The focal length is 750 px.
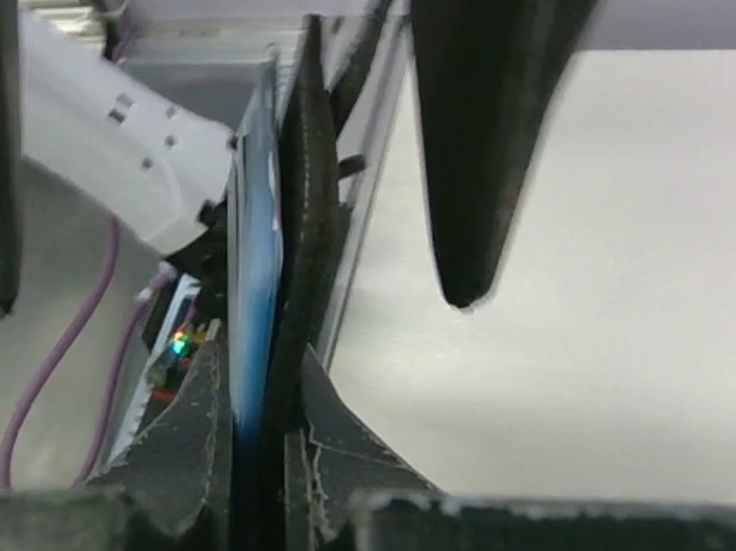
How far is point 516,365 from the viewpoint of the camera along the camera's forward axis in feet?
1.546

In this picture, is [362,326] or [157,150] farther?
[362,326]

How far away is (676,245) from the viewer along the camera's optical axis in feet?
1.636

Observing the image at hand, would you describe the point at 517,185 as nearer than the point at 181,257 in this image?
Yes

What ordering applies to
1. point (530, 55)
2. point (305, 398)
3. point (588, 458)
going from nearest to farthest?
1. point (305, 398)
2. point (530, 55)
3. point (588, 458)

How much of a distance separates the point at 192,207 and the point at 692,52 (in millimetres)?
414

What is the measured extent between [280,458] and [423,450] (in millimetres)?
372

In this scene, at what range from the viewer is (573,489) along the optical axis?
16.78 inches

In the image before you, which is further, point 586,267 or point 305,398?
point 586,267

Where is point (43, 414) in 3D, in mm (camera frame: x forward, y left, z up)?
(499, 228, -98)

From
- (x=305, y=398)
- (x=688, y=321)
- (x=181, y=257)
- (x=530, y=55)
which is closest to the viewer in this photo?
(x=305, y=398)

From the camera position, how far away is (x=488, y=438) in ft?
1.472

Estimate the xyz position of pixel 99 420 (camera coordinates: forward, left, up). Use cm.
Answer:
(48.7, 18.3, -9.9)

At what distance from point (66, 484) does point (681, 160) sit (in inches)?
18.34

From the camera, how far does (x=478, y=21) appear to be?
14.1cm

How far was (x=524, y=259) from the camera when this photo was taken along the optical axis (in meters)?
0.511

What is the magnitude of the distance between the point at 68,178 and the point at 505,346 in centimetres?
28.0

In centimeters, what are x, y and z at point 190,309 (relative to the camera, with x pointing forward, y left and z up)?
(52.8, 12.9, -2.4)

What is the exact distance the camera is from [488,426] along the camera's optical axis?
45.3cm

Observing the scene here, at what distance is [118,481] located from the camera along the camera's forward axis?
3.04 inches

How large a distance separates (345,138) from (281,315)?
0.509 metres

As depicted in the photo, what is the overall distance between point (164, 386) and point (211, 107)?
27.1 cm

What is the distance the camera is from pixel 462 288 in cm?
14.8
